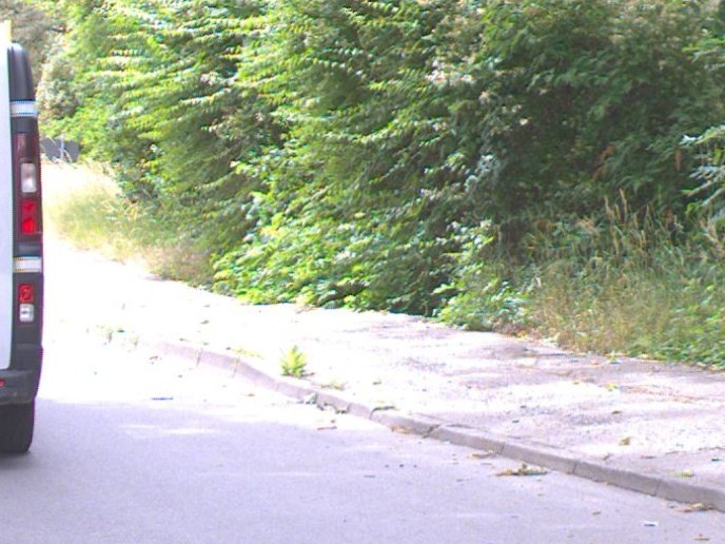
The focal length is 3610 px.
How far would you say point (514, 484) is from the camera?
15.6 meters

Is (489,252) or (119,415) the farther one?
(489,252)

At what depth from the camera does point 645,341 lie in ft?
71.5

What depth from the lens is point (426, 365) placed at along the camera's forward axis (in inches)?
821

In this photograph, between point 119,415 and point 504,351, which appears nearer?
point 119,415

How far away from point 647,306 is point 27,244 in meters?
7.09

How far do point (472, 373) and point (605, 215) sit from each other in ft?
14.4

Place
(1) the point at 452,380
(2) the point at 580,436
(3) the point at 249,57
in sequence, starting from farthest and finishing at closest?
(3) the point at 249,57, (1) the point at 452,380, (2) the point at 580,436

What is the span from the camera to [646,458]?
52.1 ft

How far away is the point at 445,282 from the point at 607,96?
6.15ft

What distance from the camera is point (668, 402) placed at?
18.3 meters

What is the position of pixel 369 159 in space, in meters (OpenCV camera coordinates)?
(0.05, -0.86, 27.89)

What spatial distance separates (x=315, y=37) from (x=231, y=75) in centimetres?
472

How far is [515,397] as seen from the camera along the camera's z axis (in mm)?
19051

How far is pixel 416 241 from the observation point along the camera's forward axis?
2606 centimetres

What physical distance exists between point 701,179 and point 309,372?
416 cm

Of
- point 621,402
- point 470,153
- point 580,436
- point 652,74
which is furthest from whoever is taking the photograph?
point 470,153

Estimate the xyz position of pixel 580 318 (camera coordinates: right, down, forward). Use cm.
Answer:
(137, 29, 2285)

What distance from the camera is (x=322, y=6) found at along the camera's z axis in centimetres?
2723

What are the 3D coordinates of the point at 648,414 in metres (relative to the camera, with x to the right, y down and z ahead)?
(1.40, 0.69, 17.71)

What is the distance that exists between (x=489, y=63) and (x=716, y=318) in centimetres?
459

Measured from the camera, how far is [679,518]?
14.2 meters

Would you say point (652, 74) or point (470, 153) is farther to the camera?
point (470, 153)
